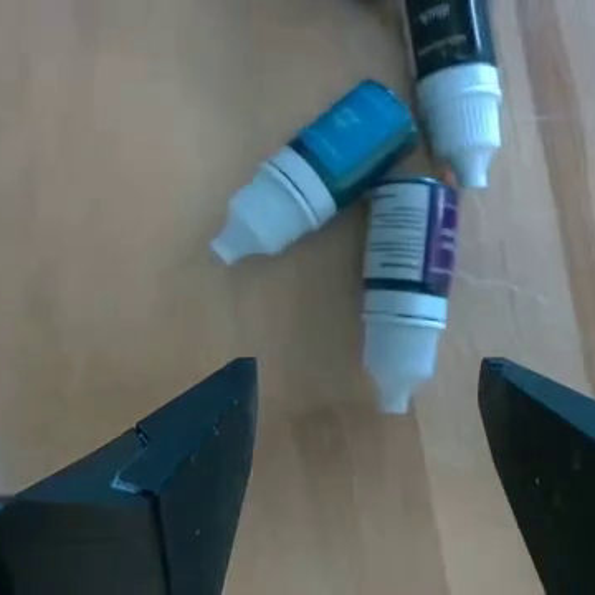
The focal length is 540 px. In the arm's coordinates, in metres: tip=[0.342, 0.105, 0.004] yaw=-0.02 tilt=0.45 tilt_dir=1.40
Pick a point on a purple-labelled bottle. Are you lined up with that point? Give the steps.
Purple-labelled bottle: at (402, 283)
Going straight down, the gripper lands at: (381, 387)
Gap right in the picture ≈ 0.004 m
Gap up in the picture ≈ 0.021 m
Picture right, in the arm's axes = (cos(yaw), sin(yaw)) = (cos(-0.02), sin(-0.02)) = (1.000, -0.020)
Picture up, in the arm's axes = (-sin(yaw), cos(yaw)) = (0.020, 1.000)
Move = gap right × picture right + gap up × picture up = 0.004 × (1.000, -0.020) + 0.021 × (0.020, 1.000) = (0.004, 0.021) m
New position = tip + move = (0.342, 0.105) + (0.004, 0.021) = (0.346, 0.126) m
Length of the move = √(0.004² + 0.021²) = 0.021 m
Lined up (within 0.02 m)? 0.021 ≥ 0.02, so no
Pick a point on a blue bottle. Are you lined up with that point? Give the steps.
Blue bottle: at (311, 166)
Going straight down, the gripper lands at: (381, 387)
Gap right in the picture ≈ -0.015 m
Gap up in the picture ≈ 0.044 m
Picture right, in the arm's axes = (cos(yaw), sin(yaw)) = (cos(-0.02), sin(-0.02)) = (1.000, -0.020)
Picture up, in the arm's axes = (-sin(yaw), cos(yaw)) = (0.020, 1.000)
Move = gap right × picture right + gap up × picture up = -0.015 × (1.000, -0.020) + 0.044 × (0.020, 1.000) = (-0.014, 0.044) m
New position = tip + move = (0.342, 0.105) + (-0.014, 0.044) = (0.328, 0.149) m
Length of the move = √((-0.014)² + 0.044²) = 0.046 m
Lined up (within 0.02 m)? 0.046 ≥ 0.02, so no
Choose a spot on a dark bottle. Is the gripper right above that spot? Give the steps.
Dark bottle: at (445, 48)
Going straight down, the gripper lands at: (381, 387)
Gap right in the picture ≈ 0.014 m
Gap up in the picture ≈ 0.070 m
Picture right, in the arm's axes = (cos(yaw), sin(yaw)) = (cos(-0.02), sin(-0.02)) = (1.000, -0.020)
Picture up, in the arm's axes = (-sin(yaw), cos(yaw)) = (0.020, 1.000)
Move = gap right × picture right + gap up × picture up = 0.014 × (1.000, -0.020) + 0.070 × (0.020, 1.000) = (0.015, 0.070) m
New position = tip + move = (0.342, 0.105) + (0.015, 0.070) = (0.357, 0.175) m
Length of the move = √(0.015² + 0.070²) = 0.072 m
Lined up (within 0.02 m)? 0.072 ≥ 0.02, so no
